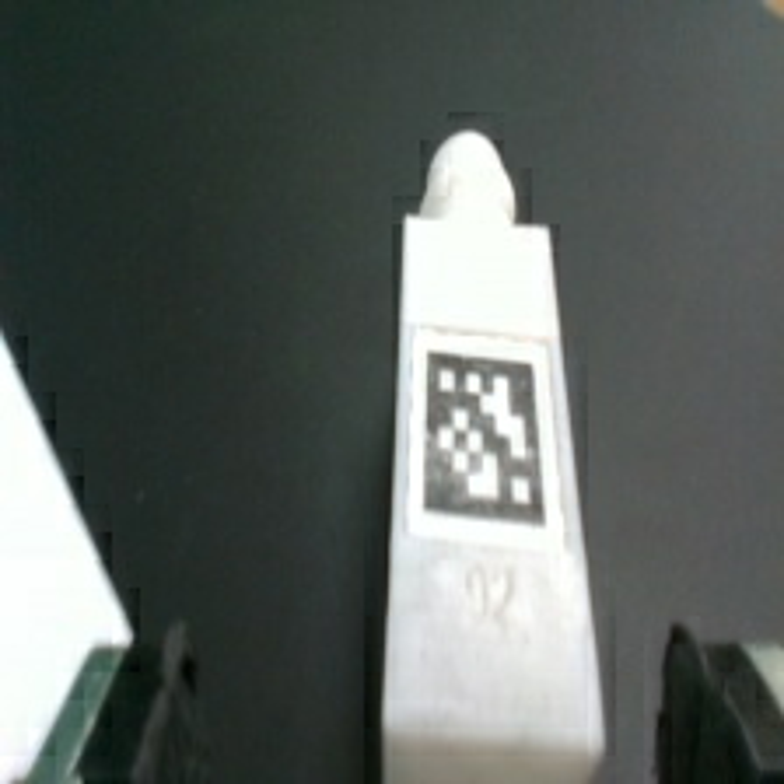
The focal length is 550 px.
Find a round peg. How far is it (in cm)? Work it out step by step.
Position in the image: (474, 166)
Edge pixels: (428, 172), (508, 180)
Span in the image = √((508 − 428)² + (180 − 172)²) = 80 px
True span ≈ 1.9 cm
Depth = focal length × true span ÷ span in the image = 550 × 1.9 ÷ 80 = 13.1 cm
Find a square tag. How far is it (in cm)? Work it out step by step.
Position in the image: (481, 439)
Edge pixels: (411, 435), (554, 435)
Span in the image = 554 − 411 = 143 px
True span ≈ 2.5 cm
Depth = focal length × true span ÷ span in the image = 550 × 2.5 ÷ 143 = 9.6 cm
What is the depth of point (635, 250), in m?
0.158
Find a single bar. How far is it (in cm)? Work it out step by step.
Position in the image: (474, 526)
Edge pixels: (397, 458), (572, 458)
Span in the image = 572 − 397 = 175 px
True span ≈ 3.0 cm
Depth = focal length × true span ÷ span in the image = 550 × 3.0 ÷ 175 = 9.4 cm
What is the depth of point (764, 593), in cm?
11.8
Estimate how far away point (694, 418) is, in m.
0.136
